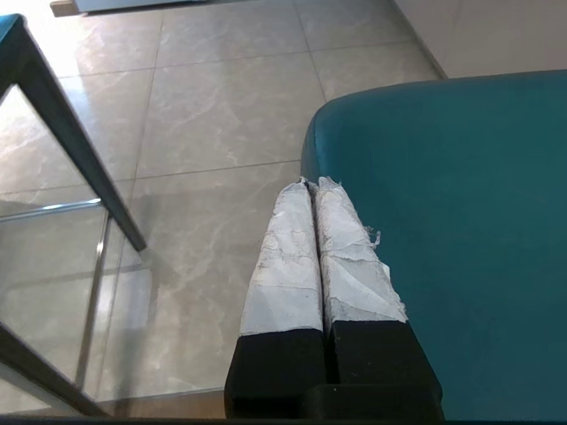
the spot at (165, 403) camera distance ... 0.751 metres
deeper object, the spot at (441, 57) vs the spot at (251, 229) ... the spot at (441, 57)
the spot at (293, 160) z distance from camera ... 1.174 metres
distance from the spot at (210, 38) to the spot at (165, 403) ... 1.415 metres
